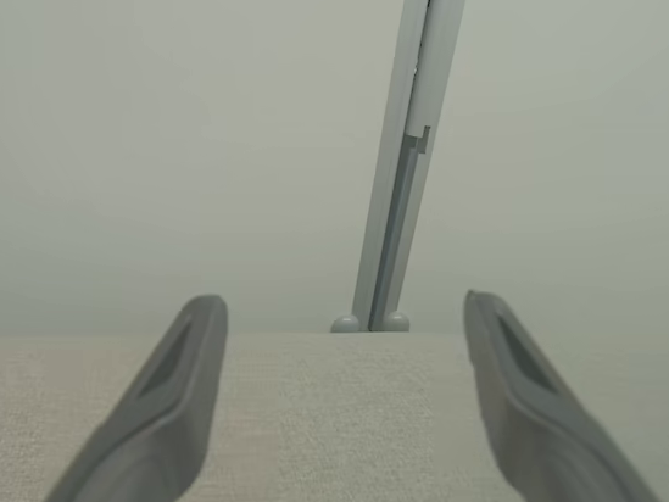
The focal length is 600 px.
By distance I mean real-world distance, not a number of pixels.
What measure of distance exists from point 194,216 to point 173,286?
8.8 centimetres

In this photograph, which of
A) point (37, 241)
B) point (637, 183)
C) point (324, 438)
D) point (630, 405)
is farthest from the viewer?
point (637, 183)

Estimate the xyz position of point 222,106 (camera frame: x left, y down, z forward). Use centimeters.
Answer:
(12.3, -15.7, 66.1)

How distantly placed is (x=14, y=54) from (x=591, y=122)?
2.257 ft

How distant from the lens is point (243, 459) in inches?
12.36

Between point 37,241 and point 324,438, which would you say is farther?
point 37,241

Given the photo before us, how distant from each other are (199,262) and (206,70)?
0.217 metres

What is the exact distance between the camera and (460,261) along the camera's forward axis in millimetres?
822

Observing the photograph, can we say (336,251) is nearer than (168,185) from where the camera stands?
No

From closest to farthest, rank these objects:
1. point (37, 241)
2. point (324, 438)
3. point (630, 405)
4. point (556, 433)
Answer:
point (556, 433) < point (324, 438) < point (630, 405) < point (37, 241)

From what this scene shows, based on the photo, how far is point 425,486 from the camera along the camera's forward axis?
1.015 feet

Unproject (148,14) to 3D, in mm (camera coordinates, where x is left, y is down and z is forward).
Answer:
(187, -237, 610)

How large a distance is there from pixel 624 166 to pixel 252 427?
2.323ft

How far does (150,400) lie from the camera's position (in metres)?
0.081

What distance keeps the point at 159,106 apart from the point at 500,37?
41.2cm

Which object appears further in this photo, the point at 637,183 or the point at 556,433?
the point at 637,183

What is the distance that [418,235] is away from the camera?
79.3cm

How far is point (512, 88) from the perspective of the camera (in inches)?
29.79

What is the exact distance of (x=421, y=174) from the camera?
0.759m

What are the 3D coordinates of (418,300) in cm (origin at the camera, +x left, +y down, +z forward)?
(-11.5, 6.9, 82.7)

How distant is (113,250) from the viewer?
67.3 cm

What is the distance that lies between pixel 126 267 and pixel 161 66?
0.224 m

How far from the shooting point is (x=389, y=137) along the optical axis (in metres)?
0.730
